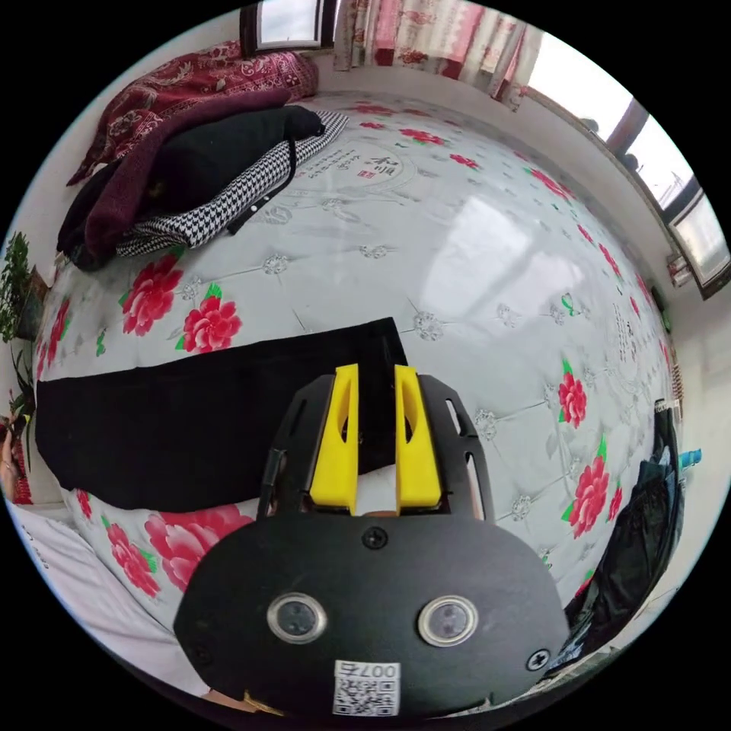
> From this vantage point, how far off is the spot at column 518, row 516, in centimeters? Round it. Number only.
20
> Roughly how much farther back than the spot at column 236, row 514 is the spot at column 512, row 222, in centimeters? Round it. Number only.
15
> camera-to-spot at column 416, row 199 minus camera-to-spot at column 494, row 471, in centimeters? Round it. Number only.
10
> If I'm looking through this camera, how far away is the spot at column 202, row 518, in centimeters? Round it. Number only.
17
